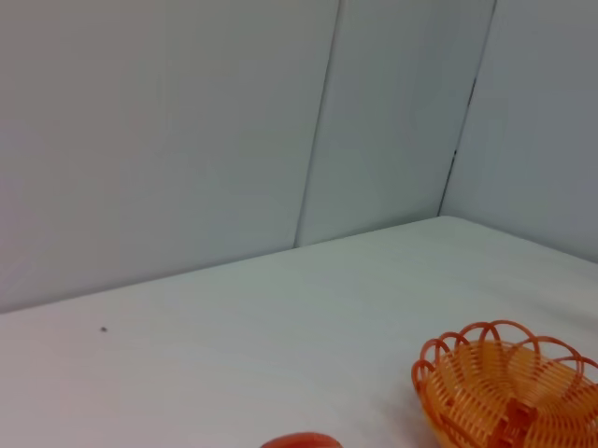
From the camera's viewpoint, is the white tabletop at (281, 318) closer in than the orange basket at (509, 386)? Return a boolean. false
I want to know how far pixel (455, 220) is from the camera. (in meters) Maybe 0.895 meters.
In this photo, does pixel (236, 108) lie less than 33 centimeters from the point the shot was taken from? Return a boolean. false
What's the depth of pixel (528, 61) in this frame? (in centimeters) Its depth is about 81.4 centimeters.
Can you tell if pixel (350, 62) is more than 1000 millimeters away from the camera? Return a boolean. false
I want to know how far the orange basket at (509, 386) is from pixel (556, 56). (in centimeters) approx 56.0 centimeters
